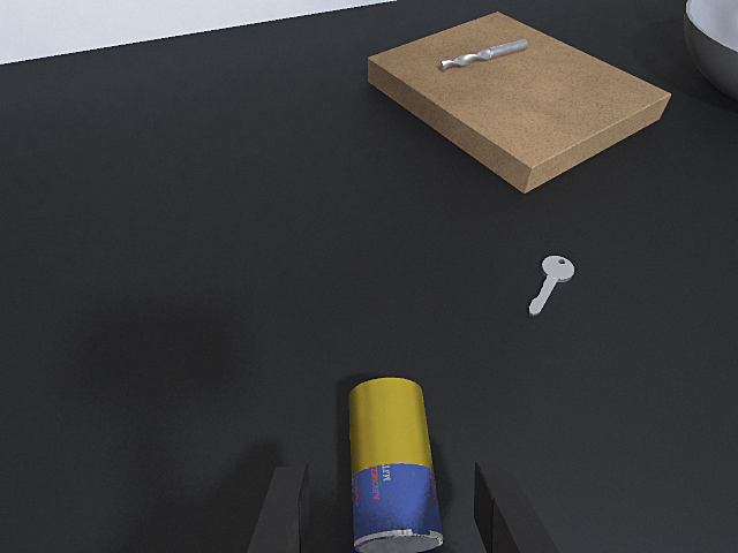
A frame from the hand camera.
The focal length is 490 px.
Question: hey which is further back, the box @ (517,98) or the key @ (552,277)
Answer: The box, it's more distant.

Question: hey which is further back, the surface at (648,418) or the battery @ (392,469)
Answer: The surface at (648,418), it's more distant.

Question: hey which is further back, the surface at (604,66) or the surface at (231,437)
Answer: The surface at (604,66), it's more distant.

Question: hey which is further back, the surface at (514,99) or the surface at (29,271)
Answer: The surface at (514,99), it's more distant.

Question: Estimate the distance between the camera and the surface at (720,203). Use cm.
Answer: Close to 32 centimetres.

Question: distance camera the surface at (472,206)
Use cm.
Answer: That's 32 centimetres.

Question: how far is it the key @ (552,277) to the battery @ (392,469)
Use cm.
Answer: roughly 15 centimetres

